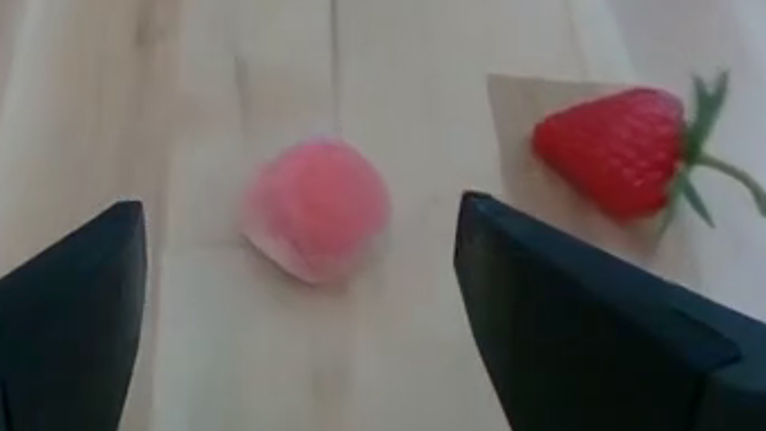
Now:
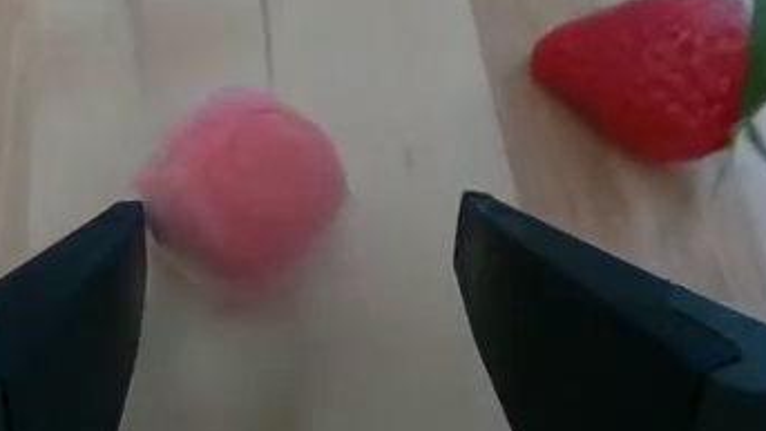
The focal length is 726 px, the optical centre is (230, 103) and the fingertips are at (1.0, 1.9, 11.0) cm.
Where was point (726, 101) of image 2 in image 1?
[664, 170]
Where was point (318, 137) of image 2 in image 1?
[373, 173]
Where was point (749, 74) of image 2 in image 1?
[680, 152]
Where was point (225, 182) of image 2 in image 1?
[303, 197]
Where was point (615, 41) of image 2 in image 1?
[589, 124]
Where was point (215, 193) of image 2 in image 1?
[296, 205]
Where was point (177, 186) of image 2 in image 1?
[266, 203]
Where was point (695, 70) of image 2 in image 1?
[642, 147]
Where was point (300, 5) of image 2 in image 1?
[362, 84]
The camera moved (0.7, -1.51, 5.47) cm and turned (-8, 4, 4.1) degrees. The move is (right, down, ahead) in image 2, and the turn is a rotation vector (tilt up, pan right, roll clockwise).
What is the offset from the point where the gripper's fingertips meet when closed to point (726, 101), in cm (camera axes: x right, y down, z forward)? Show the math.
In image 1: (664, 170)
Lens distortion: small
With the camera's turn undone = (664, 170) rotated by (8, -4, -4.1) degrees = (598, 40)
Shift in x = 598 - 726 = -128 px
Pixels from centre = 598 - 230 = 368 px
Depth = (focal length * move right - pixels from centre * move ahead) / shift = (726 * 0.7 - 368 * 5.47) / (-128) = (508.2 - 2012.96) / (-128) = -1504.76 / (-128) = 11.8 cm
Right of the camera = (x - centre x) * depth / focal length = (726 - 230) * 11.8 / 726 = 8.1 cm
Down from the camera = (y - centre y) * depth / focal length = (101 - 103) * 11.8 / 726 = 0.0 cm
Offset = (right, down, depth) - fingertips = (8.1, 0.0, 11.8) - (1.0, 1.9, 11.0) = (7.1, -1.9, 0.8) cm
Between the fingers? no
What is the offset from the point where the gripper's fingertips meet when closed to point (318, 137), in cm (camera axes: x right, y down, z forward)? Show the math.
In image 1: (373, 173)
Lens distortion: small
With the camera's turn undone = (373, 173) rotated by (8, -4, -4.1) degrees = (322, 63)
Shift in y = 63 - 137 = -74 px
Pixels from centre = 63 - 103 = -40 px
Depth = (focal length * move down - pixels from centre * move ahead) / shift = (726 * (-1.51) - (-40) * 5.47) / (-74) = (-1096.26 - (-218.8)) / (-74) = -877.46 / (-74) = 11.9 cm
Right of the camera = (x - centre x) * depth / focal length = (318 - 230) * 11.9 / 726 = 1.4 cm
Down from the camera = (y - centre y) * depth / focal length = (137 - 103) * 11.9 / 726 = 0.6 cm
Offset = (right, down, depth) - fingertips = (1.4, 0.6, 11.9) - (1.0, 1.9, 11.0) = (0.4, -1.3, 0.9) cm
Between the fingers? maybe
